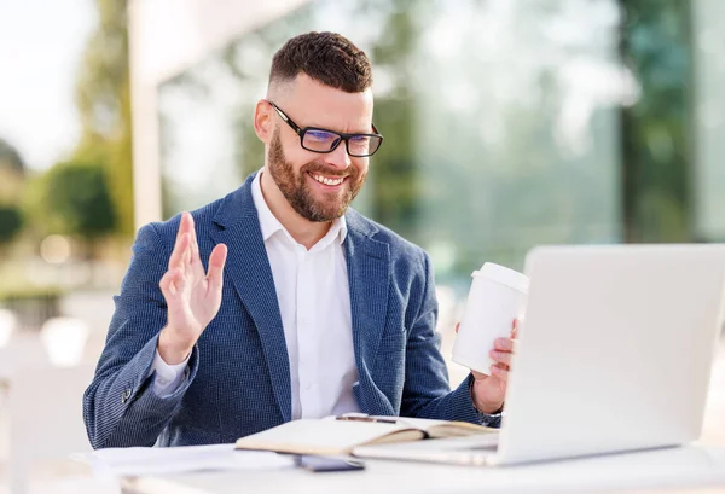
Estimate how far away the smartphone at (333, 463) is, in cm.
230.2
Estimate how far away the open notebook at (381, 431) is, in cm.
241.3
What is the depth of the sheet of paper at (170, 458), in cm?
234.0
